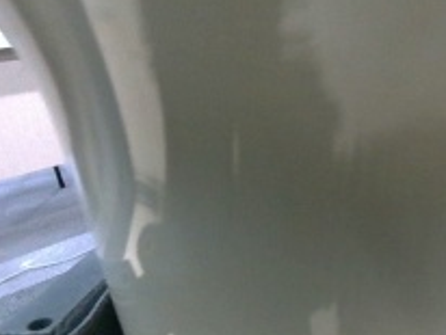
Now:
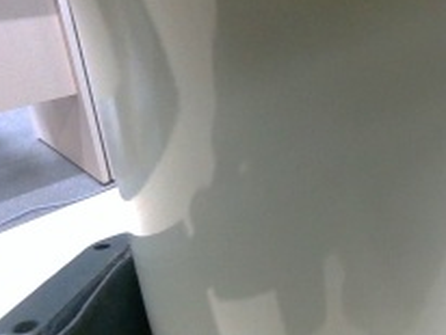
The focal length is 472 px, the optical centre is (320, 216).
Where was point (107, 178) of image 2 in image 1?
hidden
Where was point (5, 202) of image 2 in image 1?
[86, 233]
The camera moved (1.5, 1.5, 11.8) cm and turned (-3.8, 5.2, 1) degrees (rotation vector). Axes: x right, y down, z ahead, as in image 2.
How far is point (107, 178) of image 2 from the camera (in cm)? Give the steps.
Match in image 1: hidden, so can't triangulate
Depth ≈ 163.6 cm
